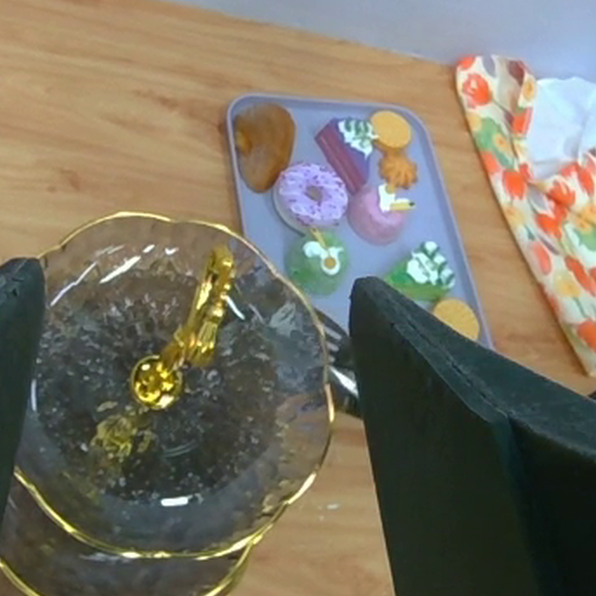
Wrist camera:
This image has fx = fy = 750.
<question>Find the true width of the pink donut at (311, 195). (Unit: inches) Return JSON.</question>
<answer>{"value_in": 2.7}</answer>
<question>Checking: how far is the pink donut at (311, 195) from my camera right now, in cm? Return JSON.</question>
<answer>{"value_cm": 68.3}</answer>
